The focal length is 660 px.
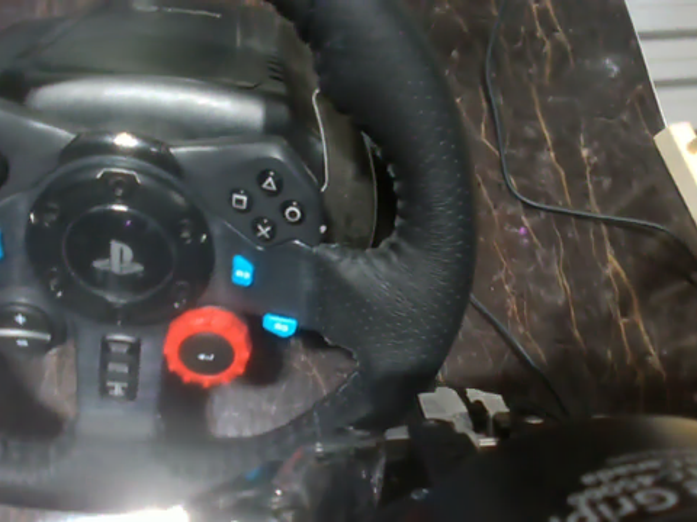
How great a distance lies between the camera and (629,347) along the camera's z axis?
0.445m

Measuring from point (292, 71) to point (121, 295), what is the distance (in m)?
0.140

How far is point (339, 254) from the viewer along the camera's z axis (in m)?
0.258

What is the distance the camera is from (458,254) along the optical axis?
0.247 m

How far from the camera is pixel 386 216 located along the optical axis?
276 mm

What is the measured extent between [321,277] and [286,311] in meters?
0.022

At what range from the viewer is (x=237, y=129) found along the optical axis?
29.1 centimetres

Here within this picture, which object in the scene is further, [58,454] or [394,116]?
[58,454]

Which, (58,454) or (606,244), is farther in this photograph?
(606,244)

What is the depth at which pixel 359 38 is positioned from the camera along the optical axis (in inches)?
8.11

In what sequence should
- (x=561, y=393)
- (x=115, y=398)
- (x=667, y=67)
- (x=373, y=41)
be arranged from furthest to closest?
(x=667, y=67) > (x=561, y=393) > (x=115, y=398) > (x=373, y=41)

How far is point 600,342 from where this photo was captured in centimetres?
44.4

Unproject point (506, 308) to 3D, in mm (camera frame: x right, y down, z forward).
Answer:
(106, 32, 442)

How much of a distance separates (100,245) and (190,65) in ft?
0.341

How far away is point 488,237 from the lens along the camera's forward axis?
457mm

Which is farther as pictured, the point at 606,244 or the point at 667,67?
the point at 667,67

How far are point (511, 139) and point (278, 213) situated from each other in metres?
0.284

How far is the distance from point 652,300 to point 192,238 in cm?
34.2

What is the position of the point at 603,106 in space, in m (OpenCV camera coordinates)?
(0.194, -0.118, 0.504)

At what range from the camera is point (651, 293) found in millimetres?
460

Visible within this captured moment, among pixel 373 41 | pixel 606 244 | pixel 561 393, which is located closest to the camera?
pixel 373 41

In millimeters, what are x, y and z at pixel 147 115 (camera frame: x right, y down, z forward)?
(-87, -63, 286)

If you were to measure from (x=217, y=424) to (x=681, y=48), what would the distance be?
459 millimetres
